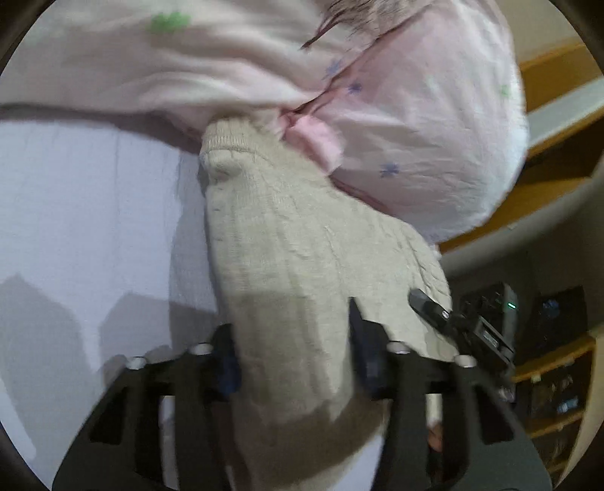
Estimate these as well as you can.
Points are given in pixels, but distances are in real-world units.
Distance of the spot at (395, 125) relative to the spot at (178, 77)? 20.7 centimeters
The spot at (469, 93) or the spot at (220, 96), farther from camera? The spot at (469, 93)
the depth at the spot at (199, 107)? 12.3 centimeters
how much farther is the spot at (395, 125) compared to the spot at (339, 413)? 12.9 centimeters
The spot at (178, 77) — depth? 9.9 centimeters
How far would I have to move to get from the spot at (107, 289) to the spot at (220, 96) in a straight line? 13.2 centimeters
